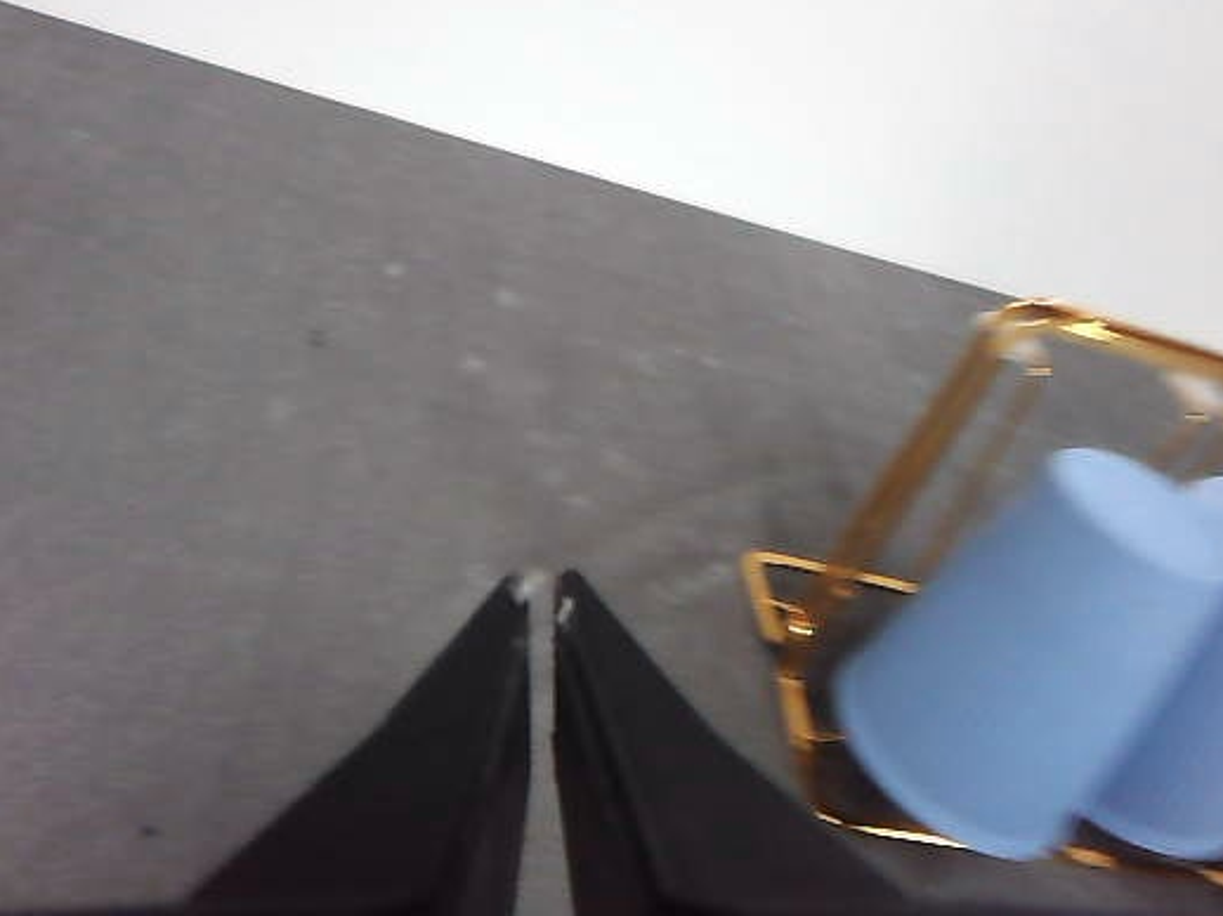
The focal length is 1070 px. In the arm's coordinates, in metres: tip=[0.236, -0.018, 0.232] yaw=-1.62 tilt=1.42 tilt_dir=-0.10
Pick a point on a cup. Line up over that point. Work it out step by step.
Cup: pixel (1035, 648)
Going straight down, the gripper lands: below the image
Gap right in the image ≈ 0.176 m
Gap up in the image ≈ 0.134 m
Image right, in the arm's axes = (cos(yaw), sin(yaw)) = (cos(-1.62), sin(-1.62)) = (-0.049, -0.999)
Image up, in the arm's axes = (-sin(yaw), cos(yaw)) = (0.999, -0.049)
Move = gap right × image right + gap up × image up = 0.176 × (-0.049, -0.999) + 0.134 × (0.999, -0.049) = (0.125, -0.182) m
Target = tip + move = (0.236, -0.018) + (0.125, -0.182) = (0.361, -0.200) m
Length of the move = √(0.125² + (-0.182)²) = 0.221 m
Already lined up (within 0.02 m)? 0.221 ≥ 0.02, so no
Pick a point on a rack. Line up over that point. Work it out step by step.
Rack: pixel (933, 454)
Going straight down, the gripper lands: below the image
Gap right in the image ≈ 0.165 m
Gap up in the image ≈ 0.210 m
Image right, in the arm's axes = (cos(yaw), sin(yaw)) = (cos(-1.62), sin(-1.62)) = (-0.049, -0.999)
Image up, in the arm's axes = (-sin(yaw), cos(yaw)) = (0.999, -0.049)
Move = gap right × image right + gap up × image up = 0.165 × (-0.049, -0.999) + 0.210 × (0.999, -0.049) = (0.202, -0.175) m
Target = tip + move = (0.236, -0.018) + (0.202, -0.175) = (0.438, -0.193) m
Length of the move = √(0.202² + (-0.175)²) = 0.267 m
Already lined up (within 0.02 m)? 0.267 ≥ 0.02, so no
